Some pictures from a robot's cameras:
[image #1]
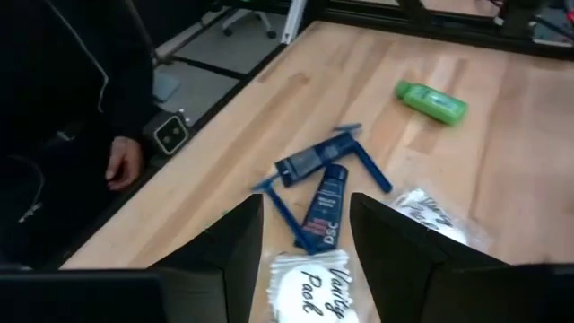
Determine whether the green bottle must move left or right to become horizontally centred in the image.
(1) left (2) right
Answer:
(1)
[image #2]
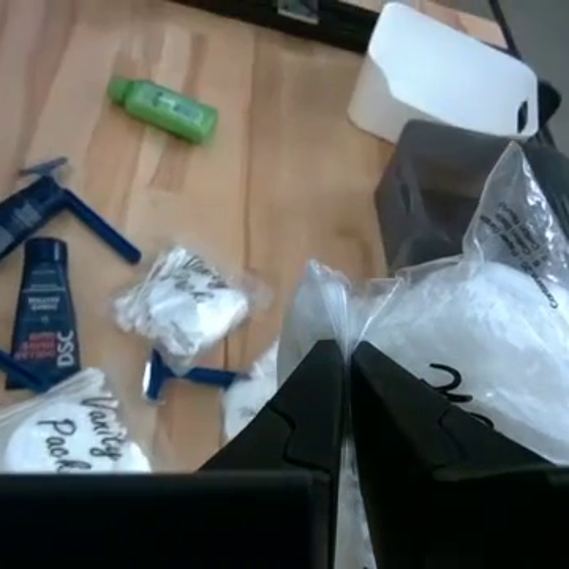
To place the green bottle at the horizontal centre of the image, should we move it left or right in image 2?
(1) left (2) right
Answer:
(2)
